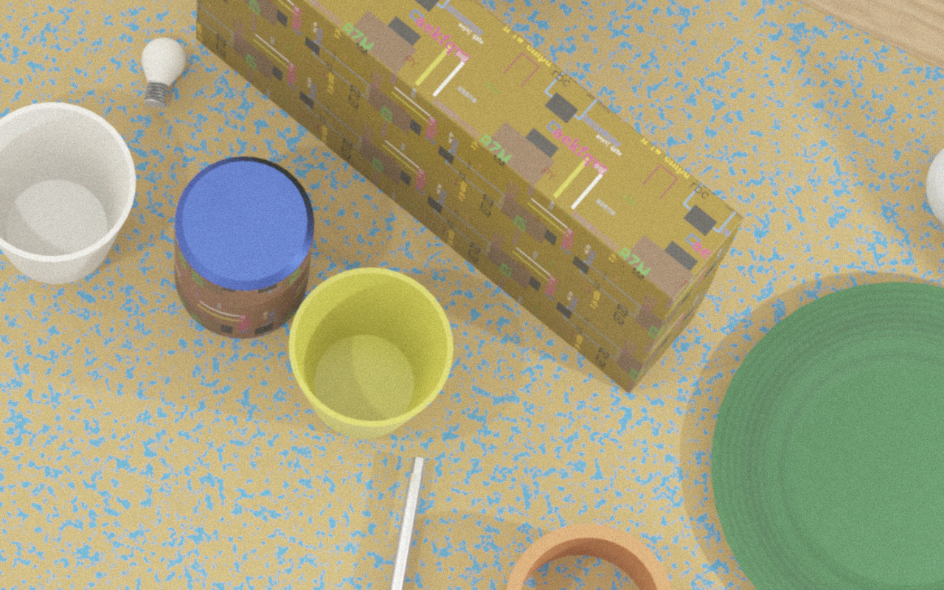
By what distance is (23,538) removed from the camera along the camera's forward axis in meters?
2.132

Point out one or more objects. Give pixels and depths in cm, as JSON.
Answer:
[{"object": "bulb", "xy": [161, 68], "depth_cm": 218.5}, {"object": "cup", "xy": [370, 350], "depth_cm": 217.0}]

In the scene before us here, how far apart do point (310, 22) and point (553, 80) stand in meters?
0.132

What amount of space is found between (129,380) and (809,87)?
0.422 m

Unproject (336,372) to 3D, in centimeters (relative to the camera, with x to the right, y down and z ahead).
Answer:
(-7.5, 4.3, 216.5)

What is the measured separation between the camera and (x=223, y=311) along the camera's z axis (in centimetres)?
211.5

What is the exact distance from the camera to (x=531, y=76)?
6.605 feet

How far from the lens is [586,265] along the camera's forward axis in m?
2.042

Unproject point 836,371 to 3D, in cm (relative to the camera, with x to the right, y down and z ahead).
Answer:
(20.3, 4.3, 218.4)

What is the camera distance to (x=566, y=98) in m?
2.011

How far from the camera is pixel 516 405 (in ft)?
7.125

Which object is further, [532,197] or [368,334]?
[368,334]

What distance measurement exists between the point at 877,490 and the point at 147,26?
48.6 cm

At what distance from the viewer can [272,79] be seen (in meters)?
2.171

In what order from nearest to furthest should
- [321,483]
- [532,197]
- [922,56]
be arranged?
[532,197] → [321,483] → [922,56]

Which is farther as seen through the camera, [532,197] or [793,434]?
[793,434]

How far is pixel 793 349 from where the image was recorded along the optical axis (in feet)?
7.151

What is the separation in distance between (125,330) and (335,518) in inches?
6.17
